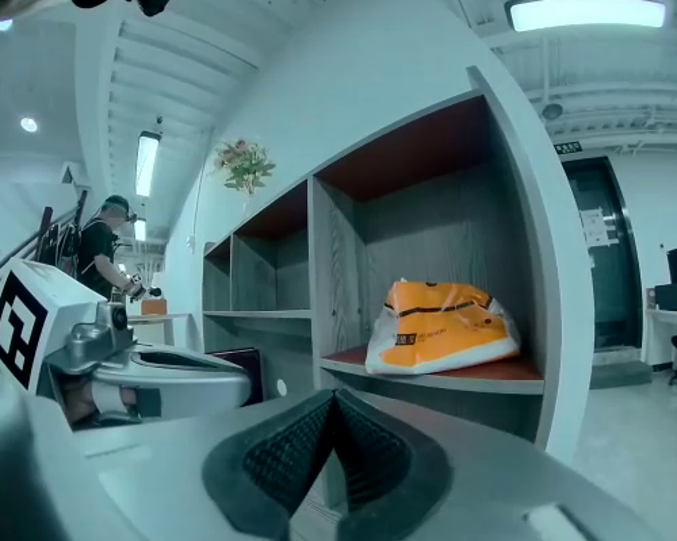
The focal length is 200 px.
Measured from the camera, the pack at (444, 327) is 179 millimetres away.
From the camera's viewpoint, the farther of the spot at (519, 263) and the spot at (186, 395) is the spot at (519, 263).
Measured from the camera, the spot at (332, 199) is 332 millimetres away.
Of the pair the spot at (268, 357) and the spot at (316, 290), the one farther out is the spot at (268, 357).
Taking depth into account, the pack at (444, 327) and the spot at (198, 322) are 1499 millimetres apart.
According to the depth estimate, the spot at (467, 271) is 266 millimetres from the camera.
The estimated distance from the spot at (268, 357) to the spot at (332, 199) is 486 millimetres.
